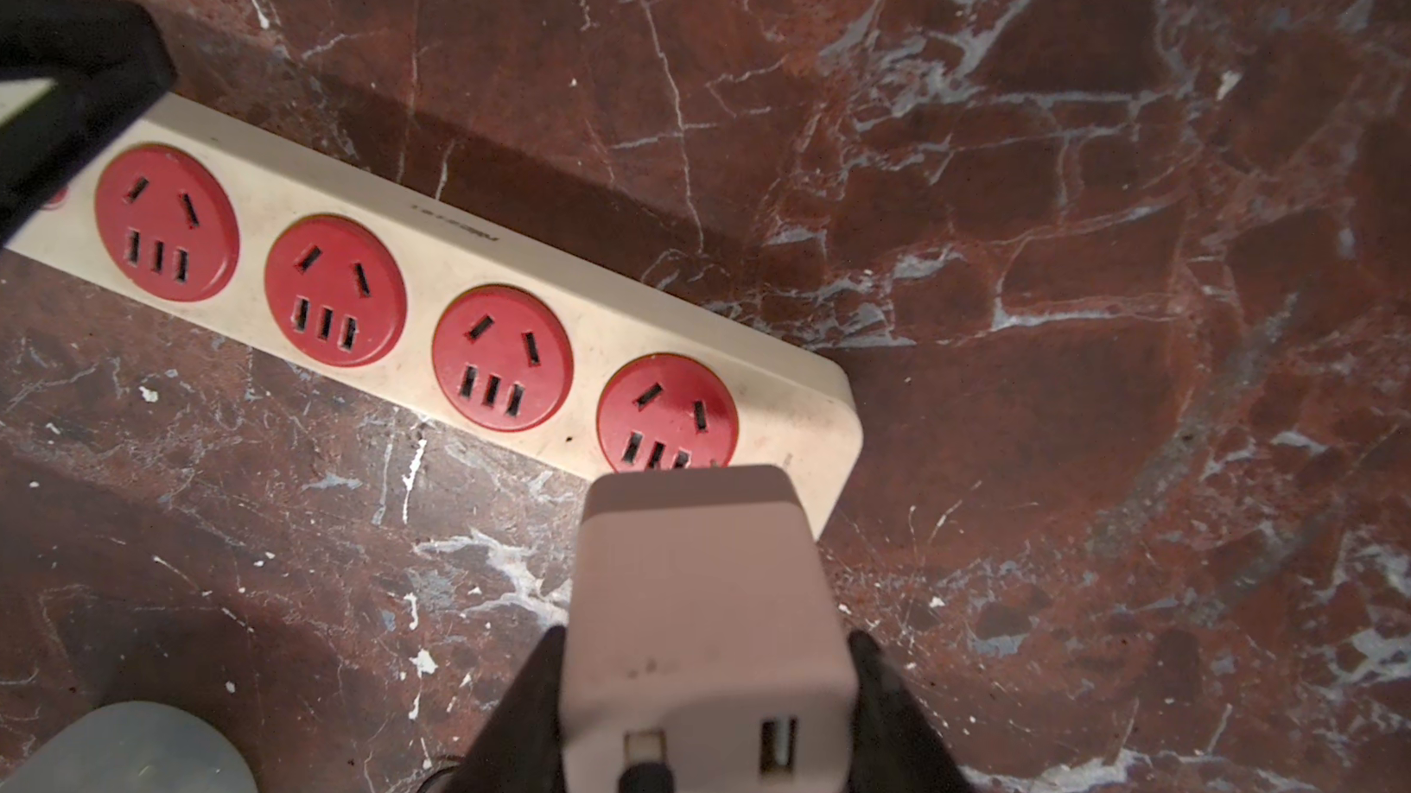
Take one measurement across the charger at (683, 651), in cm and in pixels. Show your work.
Actual size ≈ 3.9 cm
Edge pixels: (563, 658), (847, 642)
Size in the image = √((847 − 563)² + (658 − 642)²) = 284 px
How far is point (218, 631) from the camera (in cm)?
22.0
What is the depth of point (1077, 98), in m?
0.150
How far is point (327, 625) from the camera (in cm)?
21.5
